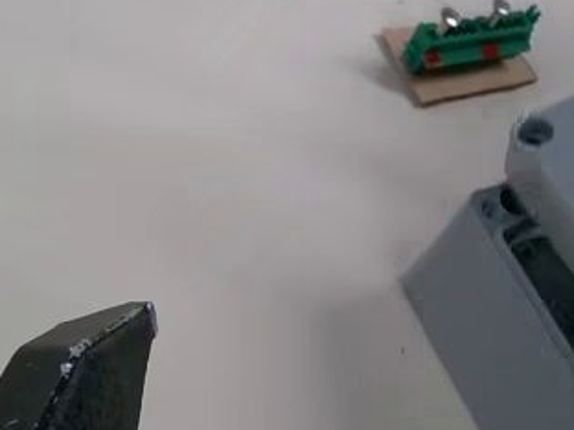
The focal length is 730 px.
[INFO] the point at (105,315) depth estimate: 9.2 cm
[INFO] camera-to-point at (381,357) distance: 17.9 cm
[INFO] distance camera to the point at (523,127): 14.9 cm
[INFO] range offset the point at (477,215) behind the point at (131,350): 6.9 cm
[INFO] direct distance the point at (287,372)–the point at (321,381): 0.8 cm
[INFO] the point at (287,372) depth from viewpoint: 17.0 cm
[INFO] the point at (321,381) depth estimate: 17.1 cm
